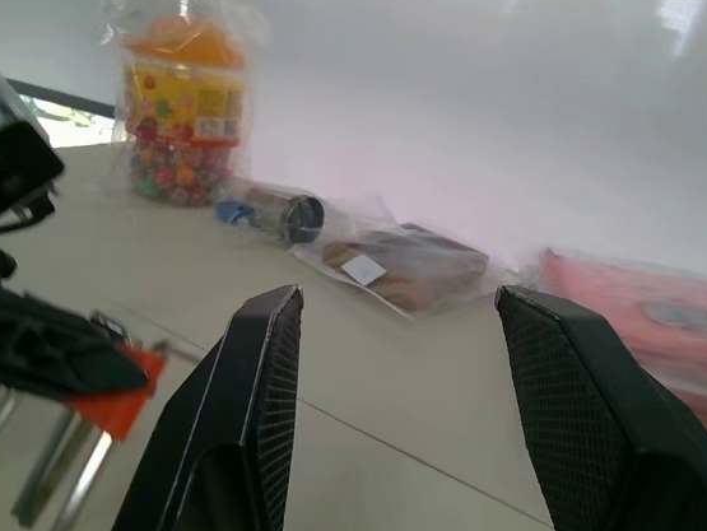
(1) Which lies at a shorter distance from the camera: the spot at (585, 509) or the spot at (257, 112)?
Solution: The spot at (585, 509).
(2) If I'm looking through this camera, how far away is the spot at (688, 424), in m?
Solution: 0.06 m.
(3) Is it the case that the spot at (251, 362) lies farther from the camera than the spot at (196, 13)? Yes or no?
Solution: No.
